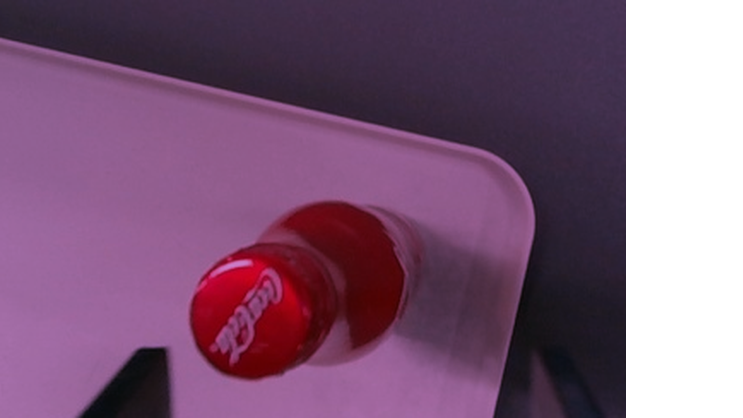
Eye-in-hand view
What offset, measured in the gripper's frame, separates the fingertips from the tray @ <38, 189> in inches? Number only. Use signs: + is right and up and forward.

[-6.7, +0.1, +7.3]

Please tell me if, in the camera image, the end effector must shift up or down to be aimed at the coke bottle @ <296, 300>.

up

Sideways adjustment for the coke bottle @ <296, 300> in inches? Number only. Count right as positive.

-0.4

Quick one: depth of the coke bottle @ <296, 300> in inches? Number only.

5.5

